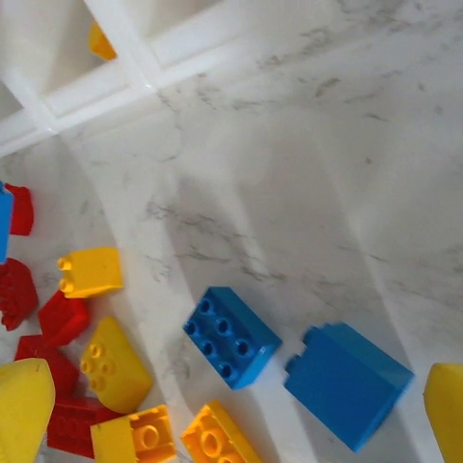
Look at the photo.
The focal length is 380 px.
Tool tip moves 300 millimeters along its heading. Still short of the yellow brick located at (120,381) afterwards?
no
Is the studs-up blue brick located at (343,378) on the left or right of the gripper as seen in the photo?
Right for the studs-up blue brick located at (343,378).
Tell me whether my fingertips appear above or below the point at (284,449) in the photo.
In the photo, the fingertips are above the point at (284,449).
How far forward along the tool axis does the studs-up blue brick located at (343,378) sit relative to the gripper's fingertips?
Close to 4.5 centimeters.
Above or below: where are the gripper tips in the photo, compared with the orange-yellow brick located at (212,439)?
The gripper tips appear above the orange-yellow brick located at (212,439) in the photo.
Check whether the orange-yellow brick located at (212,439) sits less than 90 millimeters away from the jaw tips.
no
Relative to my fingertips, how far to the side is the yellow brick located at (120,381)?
7.9 centimeters left or so.
